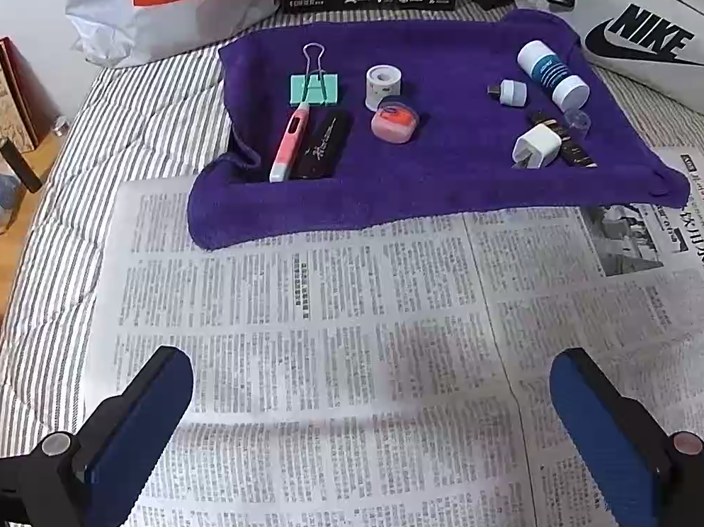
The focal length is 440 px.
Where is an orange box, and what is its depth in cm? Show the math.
Pixel: (397, 122)
Opposite edges: (374, 113), (414, 132)
Apparent size = √((414 - 374)² + (132 - 113)²) = 44 px
Physical size ≈ 3.5 cm
Distance = focal length · physical size / apparent size = 440 · 3.5 / 44 = 35.0 cm
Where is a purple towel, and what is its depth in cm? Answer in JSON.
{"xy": [449, 189], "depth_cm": 28.9}
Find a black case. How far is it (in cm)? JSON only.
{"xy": [320, 154], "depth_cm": 32.2}
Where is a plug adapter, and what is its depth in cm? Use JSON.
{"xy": [535, 148], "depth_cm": 31.2}
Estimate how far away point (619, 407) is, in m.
0.076
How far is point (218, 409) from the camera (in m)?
0.229
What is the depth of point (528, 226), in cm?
30.8
